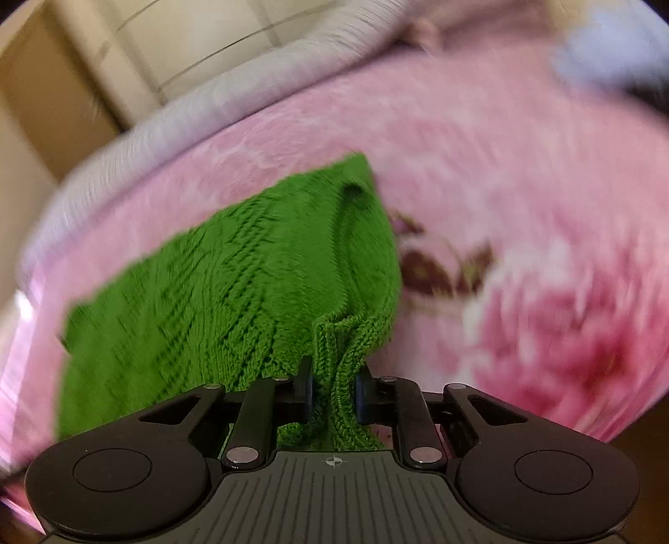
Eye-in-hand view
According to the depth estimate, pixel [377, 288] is 18.9 centimeters from the camera.
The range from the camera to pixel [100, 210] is 75.3 centimeters.
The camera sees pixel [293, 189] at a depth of 25.6 centimeters.
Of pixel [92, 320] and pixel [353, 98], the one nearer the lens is pixel [92, 320].
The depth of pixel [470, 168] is 26.7 centimeters.
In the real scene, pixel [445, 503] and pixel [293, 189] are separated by 25.2 centimeters, point to point.
